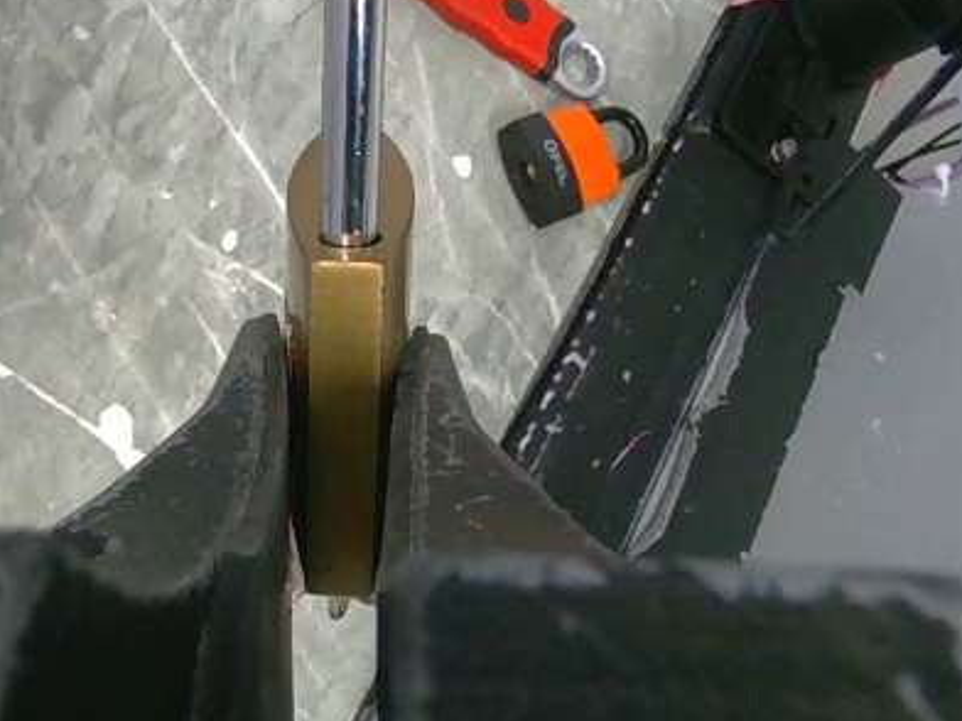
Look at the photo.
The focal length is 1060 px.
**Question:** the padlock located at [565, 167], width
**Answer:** 1.7 inches

